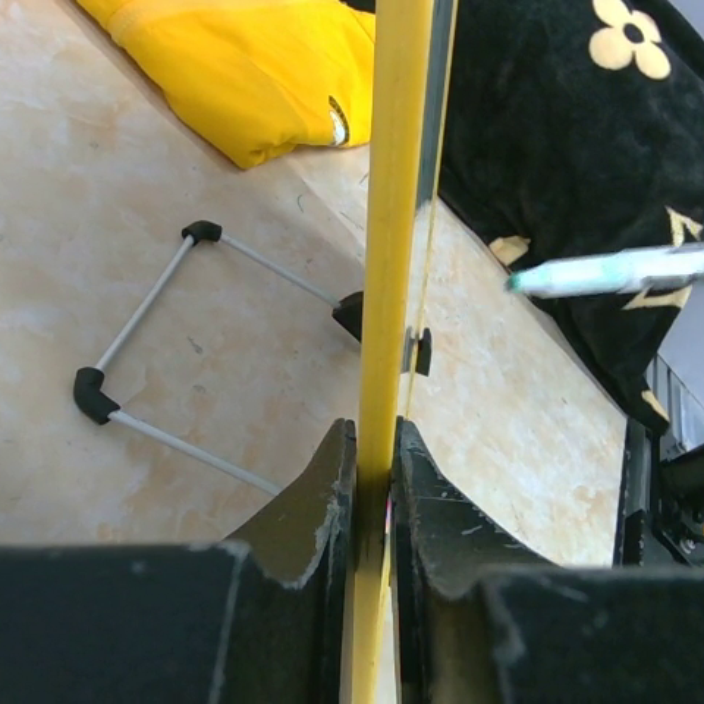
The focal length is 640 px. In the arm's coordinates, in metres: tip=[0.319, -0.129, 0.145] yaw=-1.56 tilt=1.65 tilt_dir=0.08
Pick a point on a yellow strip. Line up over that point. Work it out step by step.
Yellow strip: pixel (395, 187)
Where the gripper would land: (142, 626)
Error right in the image ≈ -0.042 m (measured parallel to the ground, though from here the point appears right of the landing spot)
Error up in the image ≈ -0.019 m (measured parallel to the ground, though from here the point appears above the landing spot)
Image right, in the arm's axes = (cos(yaw), sin(yaw)) = (cos(-1.56), sin(-1.56)) = (0.011, -1.000)
Image up, in the arm's axes = (-sin(yaw), cos(yaw)) = (1.000, 0.011)
Move = error right × image right + error up × image up = -0.042 × (0.011, -1.000) + (-0.019) × (1.000, 0.011) = (-0.019, 0.042) m
New position = tip + move = (0.319, -0.129) + (-0.019, 0.042) = (0.300, -0.087) m
Distance to move = √((-0.019)² + 0.042²) = 0.046 m
Lined up to begin with (within 0.02 m)? 0.046 ≥ 0.02, so no
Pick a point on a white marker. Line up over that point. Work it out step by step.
White marker: pixel (649, 267)
Where the gripper would land: (142, 626)
Error right in the image ≈ 0.037 m
Error up in the image ≈ 0.031 m
Image right, in the arm's axes = (cos(yaw), sin(yaw)) = (cos(-1.56), sin(-1.56)) = (0.011, -1.000)
Image up, in the arm's axes = (-sin(yaw), cos(yaw)) = (1.000, 0.011)
Move = error right × image right + error up × image up = 0.037 × (0.011, -1.000) + 0.031 × (1.000, 0.011) = (0.031, -0.037) m
New position = tip + move = (0.319, -0.129) + (0.031, -0.037) = (0.350, -0.166) m
Distance to move = √(0.031² + (-0.037)²) = 0.048 m
Lined up to begin with (within 0.02 m)? 0.048 ≥ 0.02, so no
